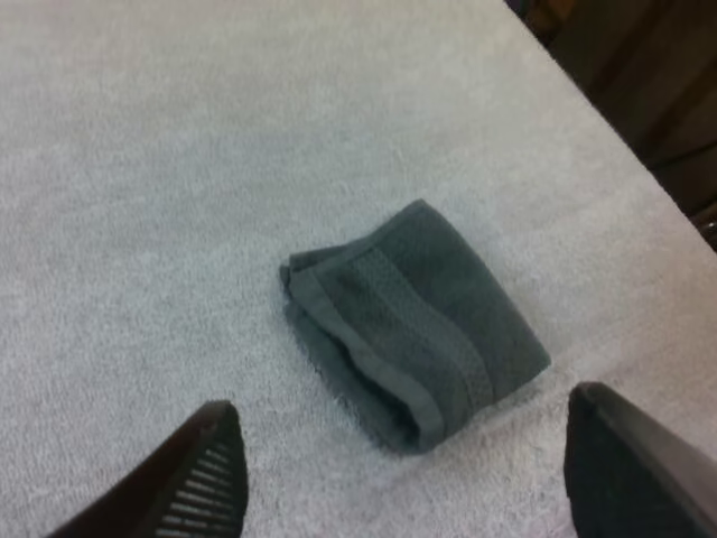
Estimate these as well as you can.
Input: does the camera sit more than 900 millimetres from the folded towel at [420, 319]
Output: no
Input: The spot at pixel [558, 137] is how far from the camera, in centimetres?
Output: It's about 56.7 centimetres away.
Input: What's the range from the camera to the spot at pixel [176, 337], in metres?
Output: The depth is 0.358 metres.
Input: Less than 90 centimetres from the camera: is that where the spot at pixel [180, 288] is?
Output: yes
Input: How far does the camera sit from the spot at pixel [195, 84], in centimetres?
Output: It's roughly 45.4 centimetres from the lens.
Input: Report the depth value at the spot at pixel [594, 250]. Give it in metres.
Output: Roughly 0.511 metres.
